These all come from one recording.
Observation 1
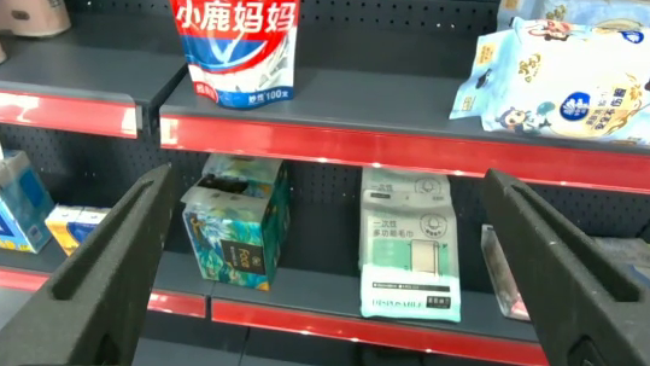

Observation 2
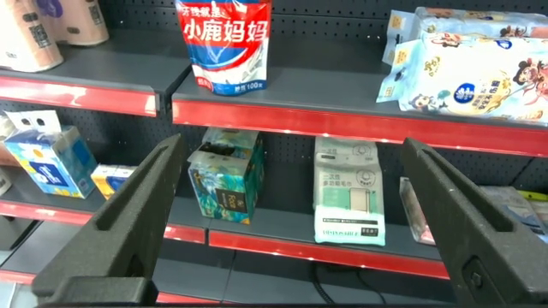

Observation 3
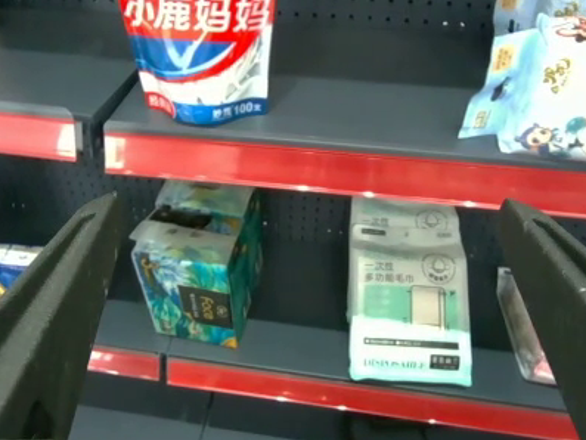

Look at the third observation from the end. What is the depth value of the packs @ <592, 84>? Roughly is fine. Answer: ~394 millimeters
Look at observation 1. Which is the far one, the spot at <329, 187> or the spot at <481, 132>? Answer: the spot at <329, 187>
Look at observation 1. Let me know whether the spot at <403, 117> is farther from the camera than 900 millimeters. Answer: no
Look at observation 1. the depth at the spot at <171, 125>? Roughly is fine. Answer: ~445 millimeters
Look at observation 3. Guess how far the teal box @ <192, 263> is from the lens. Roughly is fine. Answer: ~594 millimeters
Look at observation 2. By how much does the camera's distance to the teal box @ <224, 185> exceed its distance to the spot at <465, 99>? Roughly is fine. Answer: ~222 millimeters
